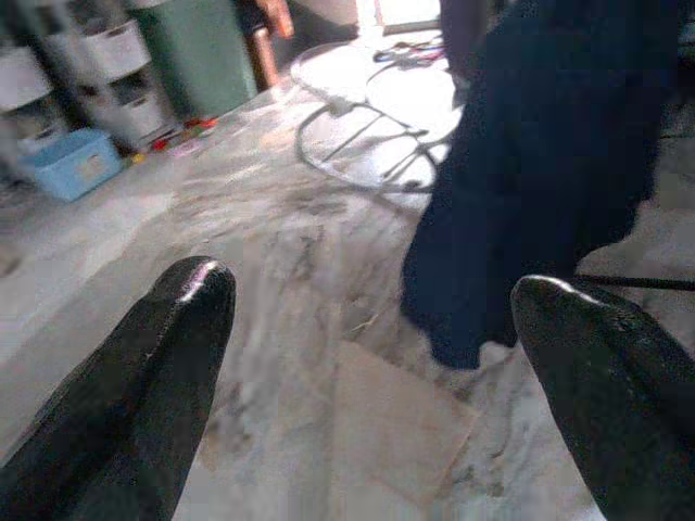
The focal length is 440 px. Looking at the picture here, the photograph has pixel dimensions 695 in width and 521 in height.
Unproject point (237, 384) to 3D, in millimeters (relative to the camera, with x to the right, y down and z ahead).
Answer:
(-232, 260, 903)

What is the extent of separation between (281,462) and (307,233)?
2.061ft

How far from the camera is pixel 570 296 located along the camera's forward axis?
79mm

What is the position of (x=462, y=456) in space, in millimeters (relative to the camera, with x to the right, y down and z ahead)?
(187, 330, 728)

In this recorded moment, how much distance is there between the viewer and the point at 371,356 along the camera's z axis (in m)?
0.90

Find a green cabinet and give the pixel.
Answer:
(201, 54)

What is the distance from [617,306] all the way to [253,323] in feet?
3.25

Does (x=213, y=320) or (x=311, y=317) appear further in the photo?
(x=311, y=317)

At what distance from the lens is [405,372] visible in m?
0.86

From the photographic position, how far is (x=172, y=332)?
0.07 meters

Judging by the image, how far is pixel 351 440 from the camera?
783 mm

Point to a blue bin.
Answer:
[71, 164]

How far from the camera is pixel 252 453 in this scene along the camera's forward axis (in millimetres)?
794

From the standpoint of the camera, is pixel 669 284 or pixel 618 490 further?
pixel 669 284

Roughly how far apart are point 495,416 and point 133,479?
80.2cm

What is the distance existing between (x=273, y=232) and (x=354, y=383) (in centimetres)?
56.3

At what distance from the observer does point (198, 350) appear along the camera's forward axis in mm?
79

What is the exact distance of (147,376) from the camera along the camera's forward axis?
6.2cm

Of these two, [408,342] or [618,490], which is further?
[408,342]
